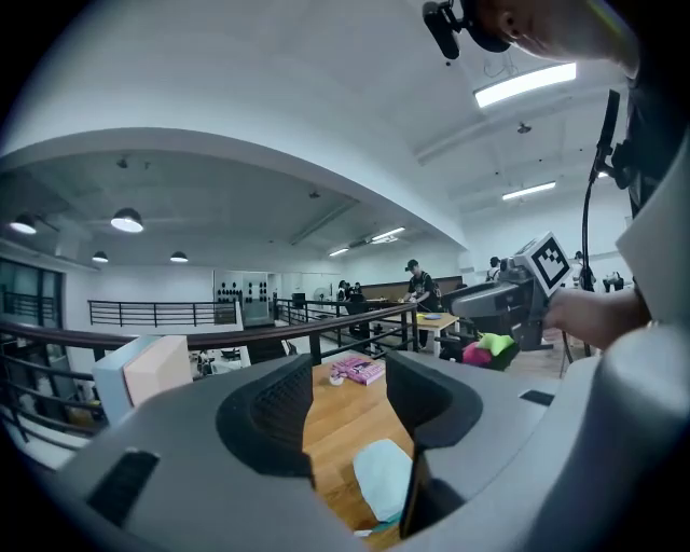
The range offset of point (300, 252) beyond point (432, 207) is 3.7 m.
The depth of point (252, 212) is 3.8 m.
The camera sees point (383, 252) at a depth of 6.0 m.
